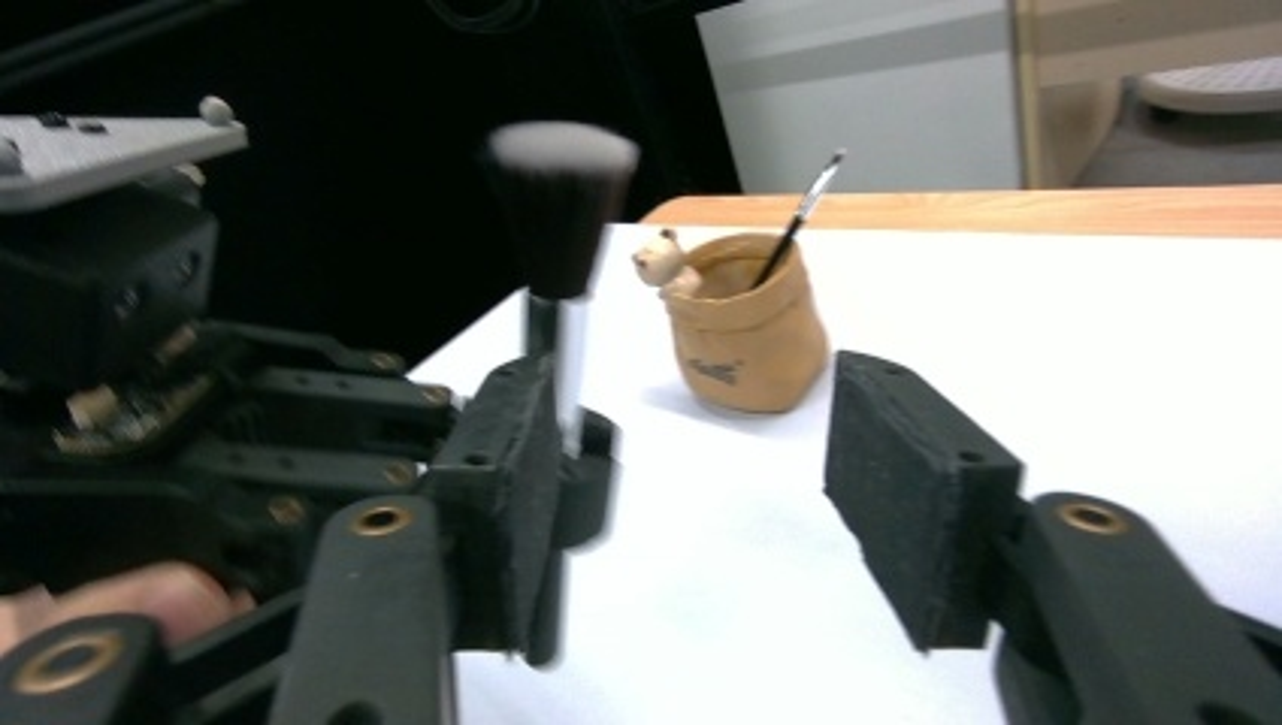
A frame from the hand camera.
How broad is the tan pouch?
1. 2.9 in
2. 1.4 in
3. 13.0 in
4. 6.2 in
1
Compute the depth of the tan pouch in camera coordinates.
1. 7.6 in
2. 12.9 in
2
